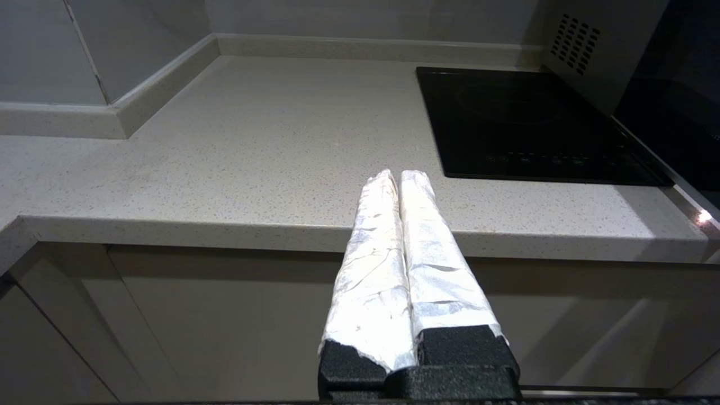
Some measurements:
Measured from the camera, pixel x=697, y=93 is 44 centimeters away.
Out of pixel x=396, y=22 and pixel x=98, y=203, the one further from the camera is pixel x=396, y=22.
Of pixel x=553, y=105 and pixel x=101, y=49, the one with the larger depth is pixel x=553, y=105.
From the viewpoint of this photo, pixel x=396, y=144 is 54 centimeters away.
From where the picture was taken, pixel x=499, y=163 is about 50 centimeters away.
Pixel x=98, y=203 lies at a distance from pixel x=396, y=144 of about 38 centimeters.
